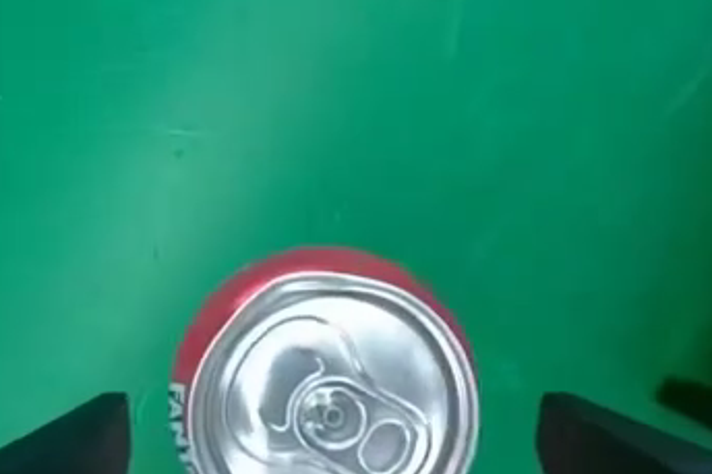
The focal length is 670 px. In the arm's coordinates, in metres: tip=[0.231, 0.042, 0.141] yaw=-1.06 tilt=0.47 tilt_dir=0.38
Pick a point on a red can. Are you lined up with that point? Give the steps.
Red can: at (325, 415)
Spot straight below the gripper: (331, 421)
Offset right in the image ≈ -0.001 m
Offset up in the image ≈ 0.000 m
Image right, in the arm's axes = (cos(yaw), sin(yaw)) = (cos(-1.06), sin(-1.06)) = (0.489, -0.872)
Image up, in the arm's axes = (-sin(yaw), cos(yaw)) = (0.872, 0.489)
Move = offset right × image right + offset up × image up = -0.001 × (0.489, -0.872) + 0.000 × (0.872, 0.489) = (0.000, 0.001) m
Goal = tip + move = (0.231, 0.042) + (0.000, 0.001) = (0.231, 0.043) m
Distance to move = √(0.000² + 0.001²) = 0.001 m
Lined up (within 0.02 m)? 0.001 < 0.02, so yes
